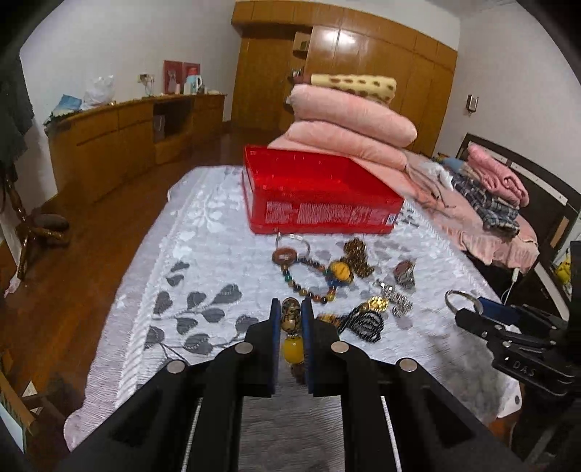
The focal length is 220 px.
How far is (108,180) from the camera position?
1093 mm

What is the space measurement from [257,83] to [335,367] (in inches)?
165.51

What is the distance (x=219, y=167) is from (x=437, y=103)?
12.194 ft

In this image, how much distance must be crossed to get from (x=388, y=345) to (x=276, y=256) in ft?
0.51

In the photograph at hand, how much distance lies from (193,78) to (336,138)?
1847 mm

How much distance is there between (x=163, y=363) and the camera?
0.460 feet

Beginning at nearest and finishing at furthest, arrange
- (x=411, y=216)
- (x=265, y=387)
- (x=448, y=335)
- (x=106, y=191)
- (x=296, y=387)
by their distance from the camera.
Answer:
(x=265, y=387)
(x=296, y=387)
(x=448, y=335)
(x=411, y=216)
(x=106, y=191)

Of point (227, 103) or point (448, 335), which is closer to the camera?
point (448, 335)

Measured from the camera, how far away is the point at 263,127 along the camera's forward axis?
353.8cm

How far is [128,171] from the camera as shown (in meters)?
1.26

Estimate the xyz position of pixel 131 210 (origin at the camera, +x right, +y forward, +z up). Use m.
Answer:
(-0.969, 1.099, 0.223)

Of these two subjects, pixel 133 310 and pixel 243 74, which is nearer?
pixel 133 310

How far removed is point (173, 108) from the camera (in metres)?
1.69

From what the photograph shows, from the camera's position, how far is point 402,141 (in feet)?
3.01

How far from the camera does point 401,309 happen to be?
0.763ft

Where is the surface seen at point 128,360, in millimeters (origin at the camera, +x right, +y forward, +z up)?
(-135, 130, -94)

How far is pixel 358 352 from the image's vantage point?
2.84 inches

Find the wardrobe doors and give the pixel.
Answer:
(338, 40)
